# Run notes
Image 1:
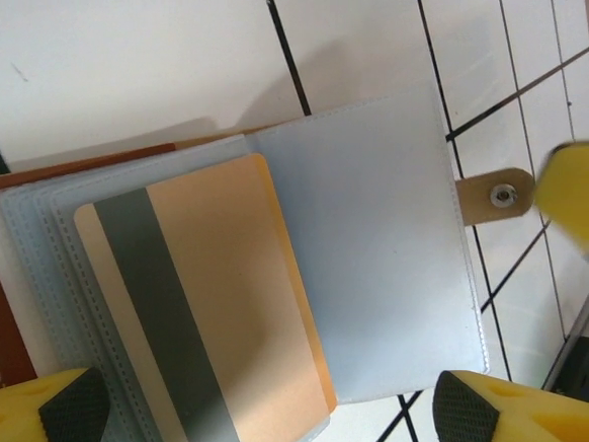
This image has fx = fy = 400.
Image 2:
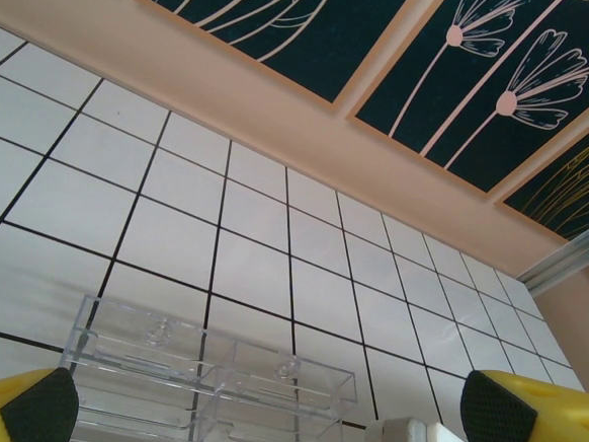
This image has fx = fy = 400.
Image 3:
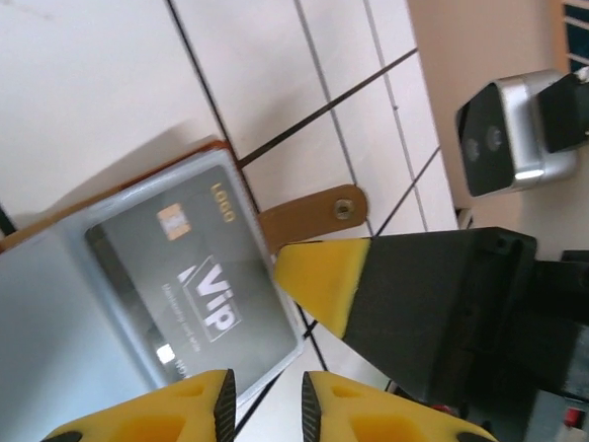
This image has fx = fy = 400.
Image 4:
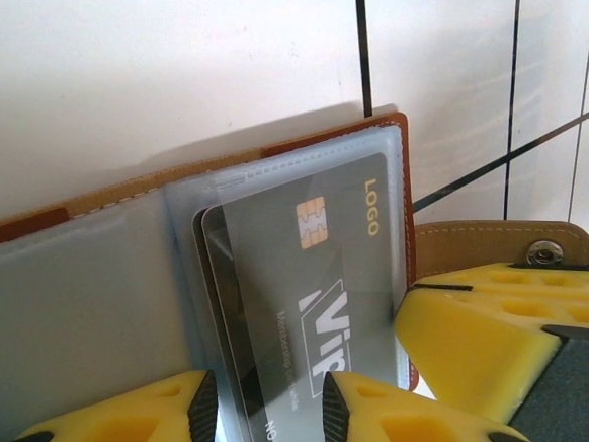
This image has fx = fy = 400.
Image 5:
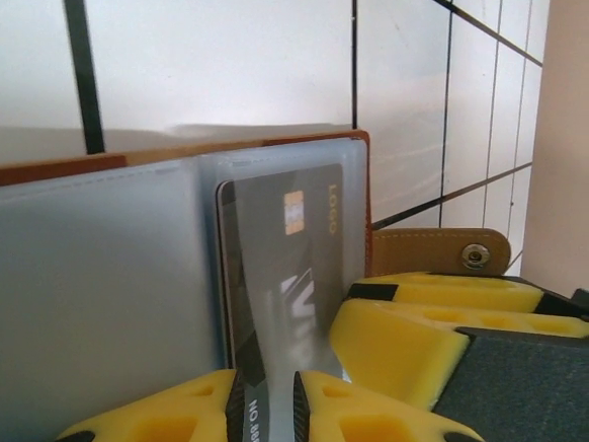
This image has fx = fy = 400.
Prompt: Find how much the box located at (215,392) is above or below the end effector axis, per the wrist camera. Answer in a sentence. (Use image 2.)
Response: Viewed through the wrist-mounted camera, the box located at (215,392) is displaced vertically from the gripper's boresight by 195 millimetres down.

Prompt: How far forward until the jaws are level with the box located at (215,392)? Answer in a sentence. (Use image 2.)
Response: Depth-wise, along the approach, the box located at (215,392) lies in front of the fingers by 180 millimetres.

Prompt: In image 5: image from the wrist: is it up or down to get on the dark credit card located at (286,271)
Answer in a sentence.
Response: Aiming the end effector at the dark credit card located at (286,271) requires, in the camera image, a move up.

